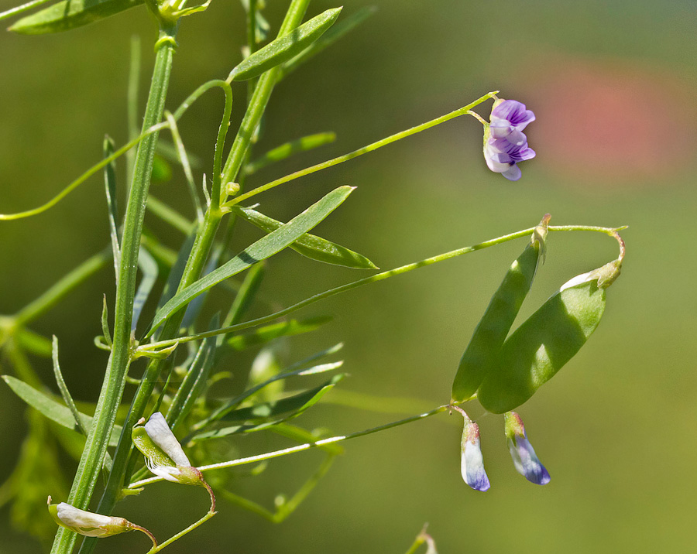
Operator: Okay, and how long is the pointed leaflet at 255,252? Use centimetres.
Robot: around 1.7 cm
Operator: Next: overall length of the green seed pod at 499,319. Use centimetres.
Robot: around 1.4 cm
Operator: For the log: distance between the drooping flower at 91,521 and the green seed pod at 499,319? Use centimetres.
Robot: around 2.9 cm
